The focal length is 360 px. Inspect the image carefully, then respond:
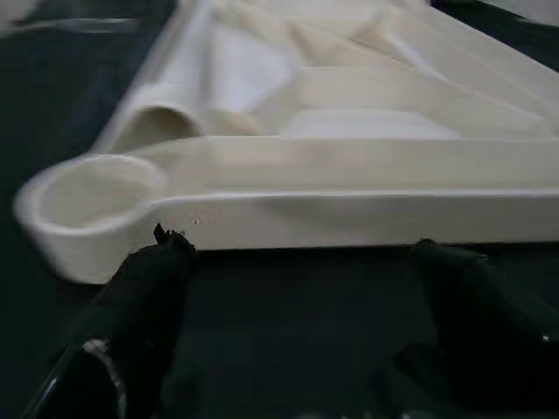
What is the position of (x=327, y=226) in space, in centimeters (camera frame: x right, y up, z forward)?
(1.7, -0.7, 14.4)

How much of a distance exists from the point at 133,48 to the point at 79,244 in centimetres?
24.9

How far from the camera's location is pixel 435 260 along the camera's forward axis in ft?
0.296

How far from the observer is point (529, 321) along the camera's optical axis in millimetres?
60

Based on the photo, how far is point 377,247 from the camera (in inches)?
6.21

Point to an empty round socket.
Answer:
(92,188)

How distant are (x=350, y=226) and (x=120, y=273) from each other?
0.311 feet

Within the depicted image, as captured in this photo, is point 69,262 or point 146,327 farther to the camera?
point 69,262

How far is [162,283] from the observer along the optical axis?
0.075 metres

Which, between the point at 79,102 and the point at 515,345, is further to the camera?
the point at 79,102

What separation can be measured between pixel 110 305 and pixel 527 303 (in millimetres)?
75

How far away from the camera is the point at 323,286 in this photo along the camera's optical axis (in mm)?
143

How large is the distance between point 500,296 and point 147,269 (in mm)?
70

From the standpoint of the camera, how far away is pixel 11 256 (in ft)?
0.461

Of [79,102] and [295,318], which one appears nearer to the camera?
[295,318]

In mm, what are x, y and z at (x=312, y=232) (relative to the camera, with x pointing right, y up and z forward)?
(11, -9, 145)

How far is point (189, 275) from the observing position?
0.320 feet

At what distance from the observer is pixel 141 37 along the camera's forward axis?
1.075 feet
